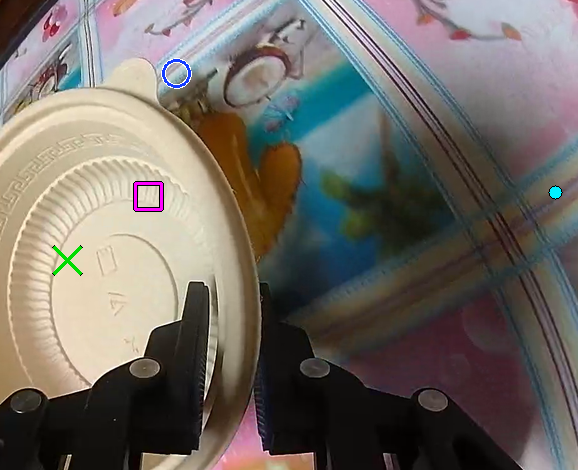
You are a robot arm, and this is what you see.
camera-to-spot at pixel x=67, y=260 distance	14.7 cm.
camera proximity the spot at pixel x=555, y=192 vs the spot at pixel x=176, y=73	The spot at pixel x=555, y=192.
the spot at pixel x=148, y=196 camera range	14.1 cm.
